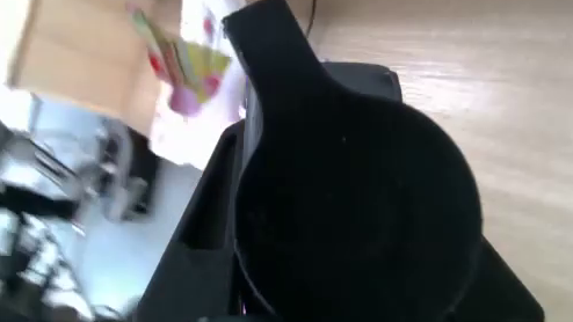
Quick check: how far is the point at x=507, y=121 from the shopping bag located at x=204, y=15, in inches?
20.6 inches

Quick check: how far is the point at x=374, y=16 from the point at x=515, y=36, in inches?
7.1 inches

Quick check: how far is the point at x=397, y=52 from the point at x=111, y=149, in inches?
80.8 inches

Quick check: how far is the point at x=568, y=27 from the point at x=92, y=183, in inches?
91.5 inches

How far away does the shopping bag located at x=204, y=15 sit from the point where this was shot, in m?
Close to 0.672 metres.

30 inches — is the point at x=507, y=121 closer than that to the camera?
yes

